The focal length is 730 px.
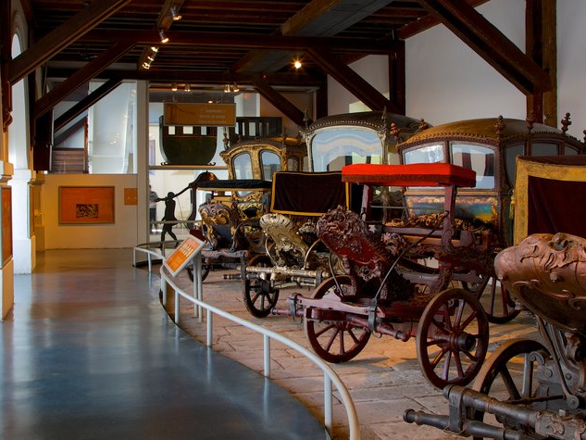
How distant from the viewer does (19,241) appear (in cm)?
1212

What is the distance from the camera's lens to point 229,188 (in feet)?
32.7

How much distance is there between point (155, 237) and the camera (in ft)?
64.0

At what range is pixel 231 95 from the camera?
16.8m

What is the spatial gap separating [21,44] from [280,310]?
728cm

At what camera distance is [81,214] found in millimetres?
16959

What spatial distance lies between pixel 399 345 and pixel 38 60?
5476mm

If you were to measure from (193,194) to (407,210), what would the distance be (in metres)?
6.69

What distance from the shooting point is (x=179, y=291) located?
22.3 ft

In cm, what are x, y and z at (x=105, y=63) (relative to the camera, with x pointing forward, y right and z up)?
(1252, -324, 271)

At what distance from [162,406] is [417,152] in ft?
14.9

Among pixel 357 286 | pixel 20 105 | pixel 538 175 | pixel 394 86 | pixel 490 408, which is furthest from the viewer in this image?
pixel 394 86

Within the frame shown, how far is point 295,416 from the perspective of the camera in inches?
168

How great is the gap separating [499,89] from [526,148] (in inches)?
157

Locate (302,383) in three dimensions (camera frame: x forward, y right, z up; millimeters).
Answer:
(5246, 66, -1181)

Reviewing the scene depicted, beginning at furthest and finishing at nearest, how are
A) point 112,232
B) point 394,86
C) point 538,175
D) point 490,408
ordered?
point 112,232
point 394,86
point 538,175
point 490,408

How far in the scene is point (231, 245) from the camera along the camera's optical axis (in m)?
9.56

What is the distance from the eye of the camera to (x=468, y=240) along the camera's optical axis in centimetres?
600

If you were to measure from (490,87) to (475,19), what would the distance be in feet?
7.67

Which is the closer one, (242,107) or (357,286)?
(357,286)

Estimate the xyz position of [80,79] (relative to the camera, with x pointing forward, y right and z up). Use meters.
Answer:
(12.34, -3.64, 2.41)

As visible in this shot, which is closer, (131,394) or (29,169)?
(131,394)

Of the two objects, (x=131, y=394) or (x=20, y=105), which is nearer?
(x=131, y=394)
